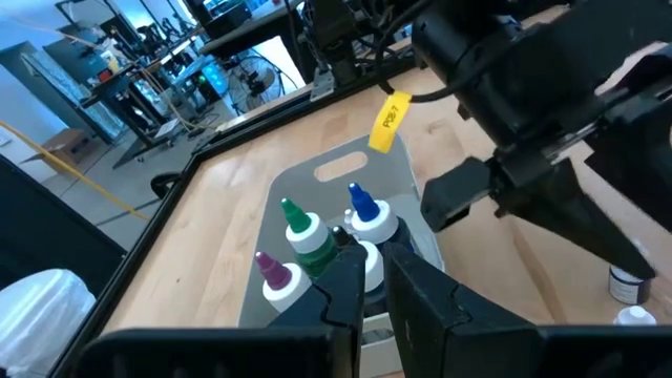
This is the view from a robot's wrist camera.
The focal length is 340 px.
Estimate depth: the point at (x=42, y=111). [centimeters] Answer in JSON. -> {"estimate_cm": 470.0}
What's the depth to the point at (x=264, y=23), in centimeters? Answer in JSON. -> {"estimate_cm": 102.7}
Figure out the depth difference between the point at (x=170, y=189) and the closer point at (x=511, y=224)
[centimeters] Answer in JSON. -> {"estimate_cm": 37.9}
From this vantage point, how far off is the point at (x=270, y=83), in centimeters? Answer in JSON. -> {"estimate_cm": 323.9}
